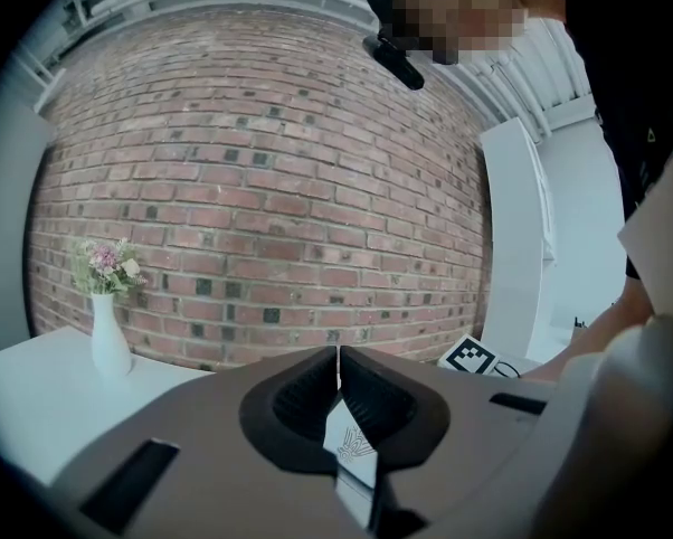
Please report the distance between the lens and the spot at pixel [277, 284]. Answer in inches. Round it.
approx. 17 in

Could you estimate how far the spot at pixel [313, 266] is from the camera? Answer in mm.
approx. 461 mm

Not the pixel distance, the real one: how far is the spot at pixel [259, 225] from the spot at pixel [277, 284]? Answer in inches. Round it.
approx. 6 in

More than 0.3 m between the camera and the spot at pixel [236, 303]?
yes

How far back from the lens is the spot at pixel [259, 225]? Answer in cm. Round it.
approx. 41 cm

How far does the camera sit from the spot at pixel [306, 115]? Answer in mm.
approx. 421 mm

